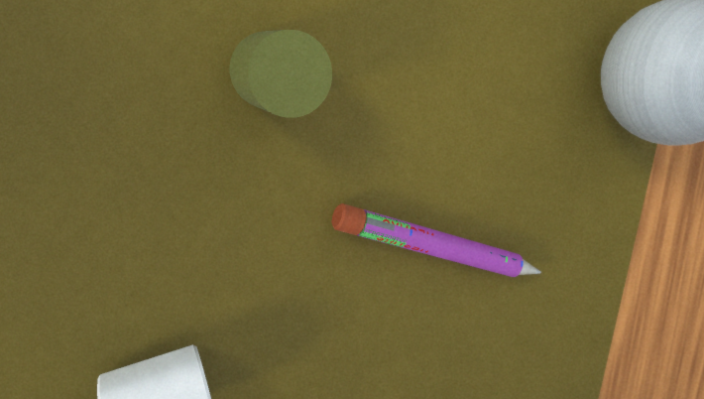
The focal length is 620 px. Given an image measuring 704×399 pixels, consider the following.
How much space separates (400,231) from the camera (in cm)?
27.3

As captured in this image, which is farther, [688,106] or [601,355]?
[601,355]

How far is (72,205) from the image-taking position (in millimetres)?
234

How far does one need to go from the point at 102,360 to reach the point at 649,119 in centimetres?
25.0

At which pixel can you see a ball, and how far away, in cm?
(681, 70), 25.2 cm

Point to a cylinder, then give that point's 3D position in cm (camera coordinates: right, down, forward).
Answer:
(282, 71), at (-2.4, -4.4, 21.5)

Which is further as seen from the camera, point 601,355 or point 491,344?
point 601,355

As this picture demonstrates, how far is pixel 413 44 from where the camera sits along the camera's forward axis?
0.27 meters

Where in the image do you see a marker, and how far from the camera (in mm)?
[428,241], 279 mm

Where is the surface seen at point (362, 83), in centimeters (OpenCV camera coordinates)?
(0.4, -4.9, 26.4)

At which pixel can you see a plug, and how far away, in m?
(152, 397), 0.232 m

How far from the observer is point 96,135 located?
0.759 feet

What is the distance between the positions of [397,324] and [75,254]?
0.14m

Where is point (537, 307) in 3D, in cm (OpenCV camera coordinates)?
(9.8, 5.7, 32.7)

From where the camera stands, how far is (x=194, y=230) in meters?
0.25

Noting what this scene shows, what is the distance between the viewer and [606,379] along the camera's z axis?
0.36m

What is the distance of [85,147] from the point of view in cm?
23.1

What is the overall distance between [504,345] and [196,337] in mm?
158

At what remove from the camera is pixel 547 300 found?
32.8 cm

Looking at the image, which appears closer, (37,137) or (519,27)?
(37,137)
